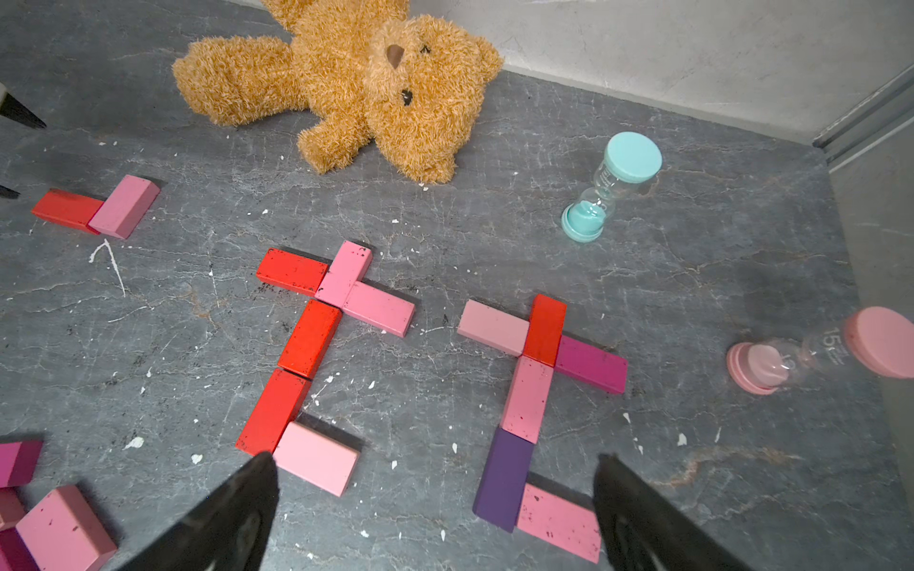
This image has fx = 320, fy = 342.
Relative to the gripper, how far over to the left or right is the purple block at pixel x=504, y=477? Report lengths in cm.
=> right: 4.8 centimeters
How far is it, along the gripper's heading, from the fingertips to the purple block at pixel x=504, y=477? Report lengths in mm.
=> 96 millimeters
